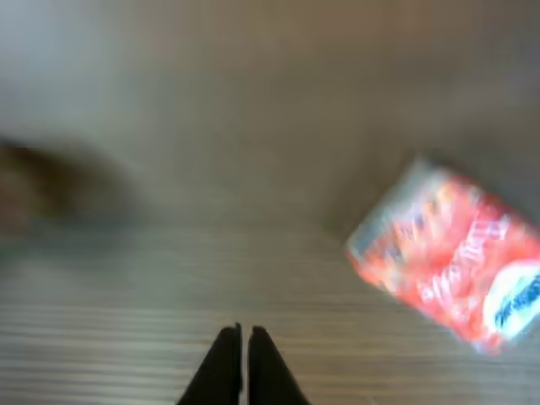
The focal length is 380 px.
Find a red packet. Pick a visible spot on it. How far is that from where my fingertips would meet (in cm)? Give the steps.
Where the fingertips would meet: pixel (243, 344), depth ≈ 9.5 cm
Red packet: pixel (444, 247), depth ≈ 14.9 cm
Forward = object depth - fingertip depth = 14.9 - 9.5 = 5.4 cm
Right of the fingertips ≈ 8.1 cm
Down from the fingertips ≈ -1.9 cm
Distance = √(forward² + right² + down²) = √(5.4² + 8.1² + (-1.9)²) = 9.9 cm
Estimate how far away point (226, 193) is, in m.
0.18
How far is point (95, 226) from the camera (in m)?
0.20
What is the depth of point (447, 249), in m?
0.15
